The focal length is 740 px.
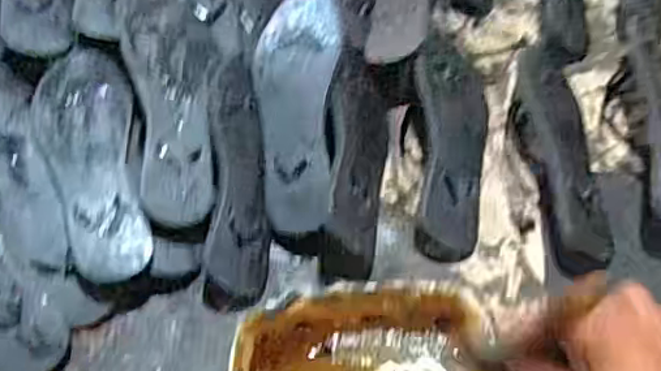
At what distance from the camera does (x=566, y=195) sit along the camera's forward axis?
66.7 cm

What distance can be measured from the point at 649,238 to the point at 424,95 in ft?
0.81

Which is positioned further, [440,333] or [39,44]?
[39,44]

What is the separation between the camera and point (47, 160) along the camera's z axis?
663 mm

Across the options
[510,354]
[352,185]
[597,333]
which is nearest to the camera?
[597,333]

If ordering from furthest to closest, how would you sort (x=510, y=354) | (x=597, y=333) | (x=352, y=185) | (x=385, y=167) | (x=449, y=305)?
(x=385, y=167)
(x=352, y=185)
(x=449, y=305)
(x=510, y=354)
(x=597, y=333)

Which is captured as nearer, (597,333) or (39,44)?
(597,333)

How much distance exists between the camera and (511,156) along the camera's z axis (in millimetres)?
744

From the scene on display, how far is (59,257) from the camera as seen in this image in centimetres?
63.0

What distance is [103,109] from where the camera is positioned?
689 mm

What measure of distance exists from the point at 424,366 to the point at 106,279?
275mm

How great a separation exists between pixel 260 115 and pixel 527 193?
10.58 inches

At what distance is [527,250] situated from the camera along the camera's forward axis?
2.281 ft

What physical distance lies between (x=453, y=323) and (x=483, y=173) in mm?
195

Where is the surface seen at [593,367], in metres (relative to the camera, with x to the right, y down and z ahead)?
(0.152, 0.105, 0.435)

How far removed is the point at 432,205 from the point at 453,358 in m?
0.15

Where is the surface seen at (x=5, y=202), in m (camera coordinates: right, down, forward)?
(-0.284, 0.015, 0.640)

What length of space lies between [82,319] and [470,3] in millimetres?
529

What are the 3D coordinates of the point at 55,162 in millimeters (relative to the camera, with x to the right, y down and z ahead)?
(-248, -21, 662)

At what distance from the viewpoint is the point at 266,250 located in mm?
679

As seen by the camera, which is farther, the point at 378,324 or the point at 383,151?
the point at 383,151

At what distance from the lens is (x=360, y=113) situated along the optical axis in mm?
713

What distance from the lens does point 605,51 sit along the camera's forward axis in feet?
2.65
